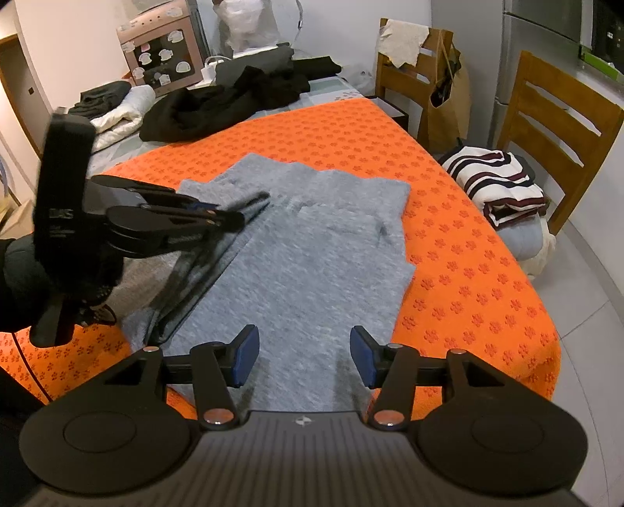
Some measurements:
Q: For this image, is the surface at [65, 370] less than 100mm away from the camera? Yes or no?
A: No
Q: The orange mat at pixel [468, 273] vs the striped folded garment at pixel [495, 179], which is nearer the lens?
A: It's the orange mat.
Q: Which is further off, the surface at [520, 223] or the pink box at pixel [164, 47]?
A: I think the pink box at pixel [164, 47].
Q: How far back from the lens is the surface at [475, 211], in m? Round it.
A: That's 0.28m.
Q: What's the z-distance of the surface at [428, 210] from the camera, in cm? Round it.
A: Looks like 29cm.
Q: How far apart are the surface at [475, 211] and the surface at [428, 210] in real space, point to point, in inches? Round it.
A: Close to 2in.
